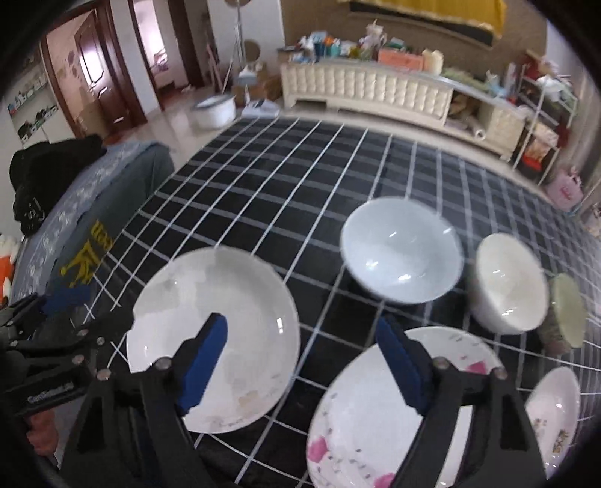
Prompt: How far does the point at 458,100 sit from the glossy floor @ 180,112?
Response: 265.6 centimeters

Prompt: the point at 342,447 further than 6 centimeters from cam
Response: yes

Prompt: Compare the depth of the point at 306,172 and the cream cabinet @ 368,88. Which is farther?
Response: the cream cabinet @ 368,88

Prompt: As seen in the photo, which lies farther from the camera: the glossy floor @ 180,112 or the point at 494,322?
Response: the glossy floor @ 180,112

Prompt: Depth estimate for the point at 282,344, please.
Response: 18.9 centimeters

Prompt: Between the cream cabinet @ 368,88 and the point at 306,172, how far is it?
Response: 137.5 centimeters

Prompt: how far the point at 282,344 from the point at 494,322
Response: 22.1 centimeters

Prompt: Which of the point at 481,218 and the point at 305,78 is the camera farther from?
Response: the point at 305,78

